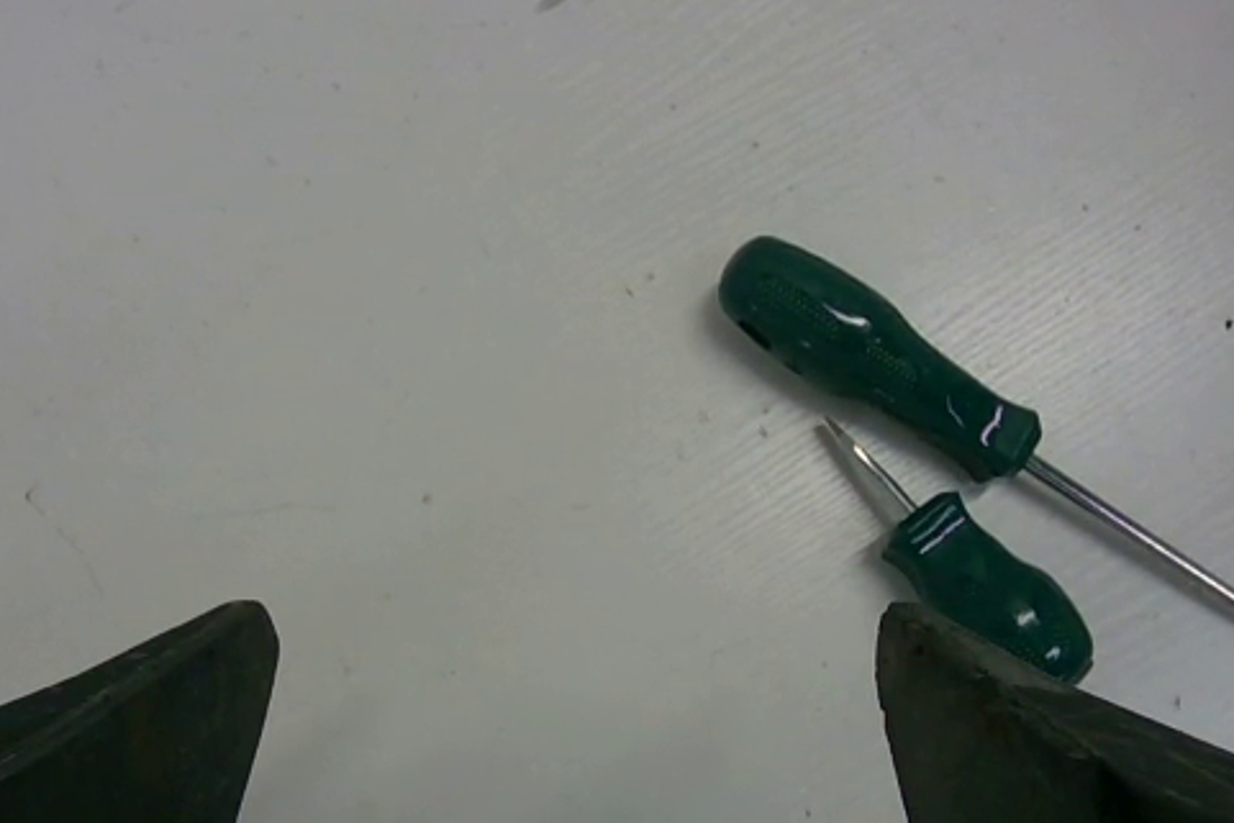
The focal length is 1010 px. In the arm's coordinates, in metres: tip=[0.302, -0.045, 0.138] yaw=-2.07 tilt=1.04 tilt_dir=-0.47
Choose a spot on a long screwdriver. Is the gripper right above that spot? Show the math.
Long screwdriver: pixel (883, 360)
Spot straight below the gripper: (619, 648)
Gap right in the picture ~ 0.073 m
Gap up in the picture ~ 0.075 m
Picture right, in the arm's axes = (cos(yaw), sin(yaw)) = (cos(-2.07), sin(-2.07)) = (-0.479, -0.878)
Picture up, in the arm's axes = (-sin(yaw), cos(yaw)) = (0.878, -0.479)
Move = gap right * picture right + gap up * picture up = 0.073 * (-0.479, -0.878) + 0.075 * (0.878, -0.479) = (0.031, -0.100) m
Target = tip + move = (0.302, -0.045) + (0.031, -0.100) = (0.333, -0.145) m
Length of the move = sqrt(0.031**2 + (-0.100)**2) = 0.105 m
Lined up (within 0.02 m)? 0.105 >= 0.02, so no
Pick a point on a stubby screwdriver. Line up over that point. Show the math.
Stubby screwdriver: pixel (986, 583)
Spot straight below the gripper: (619, 648)
Gap right in the picture ~ 0.097 m
Gap up in the picture ~ 0.015 m
Picture right, in the arm's axes = (cos(yaw), sin(yaw)) = (cos(-2.07), sin(-2.07)) = (-0.479, -0.878)
Picture up, in the arm's axes = (-sin(yaw), cos(yaw)) = (0.878, -0.479)
Move = gap right * picture right + gap up * picture up = 0.097 * (-0.479, -0.878) + 0.015 * (0.878, -0.479) = (-0.033, -0.092) m
Target = tip + move = (0.302, -0.045) + (-0.033, -0.092) = (0.269, -0.137) m
Length of the move = sqrt((-0.033)**2 + (-0.092)**2) = 0.098 m
Lined up to begin with (within 0.02 m)? 0.098 >= 0.02, so no
